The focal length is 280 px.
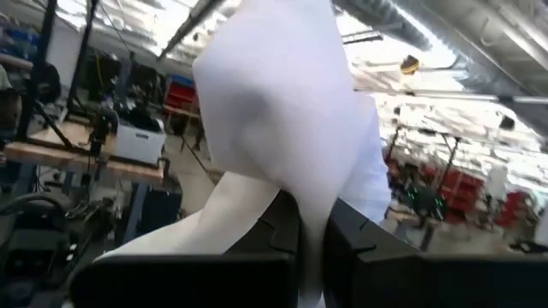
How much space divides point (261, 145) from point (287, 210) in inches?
1.00

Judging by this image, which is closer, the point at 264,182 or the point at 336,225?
the point at 336,225

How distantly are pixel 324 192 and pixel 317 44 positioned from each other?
0.173ft

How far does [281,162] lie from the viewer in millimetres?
92

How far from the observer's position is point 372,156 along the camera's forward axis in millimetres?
115

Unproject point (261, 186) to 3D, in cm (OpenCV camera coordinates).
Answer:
(-0.5, 1.2, 10.5)

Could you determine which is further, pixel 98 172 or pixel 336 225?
pixel 98 172

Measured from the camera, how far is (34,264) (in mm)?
355

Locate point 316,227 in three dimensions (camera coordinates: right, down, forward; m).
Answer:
(0.012, 0.021, 0.081)

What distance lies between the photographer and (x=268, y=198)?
0.339ft

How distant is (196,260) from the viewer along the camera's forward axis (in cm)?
3.4

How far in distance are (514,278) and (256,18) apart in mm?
97

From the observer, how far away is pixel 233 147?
10.2cm

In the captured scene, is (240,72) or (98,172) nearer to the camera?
(240,72)

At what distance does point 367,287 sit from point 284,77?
0.215ft

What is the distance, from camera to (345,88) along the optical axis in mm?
101

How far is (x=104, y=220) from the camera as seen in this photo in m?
0.64

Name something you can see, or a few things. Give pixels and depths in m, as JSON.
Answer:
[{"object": "white garment", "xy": [314, 203], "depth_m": 0.086}]
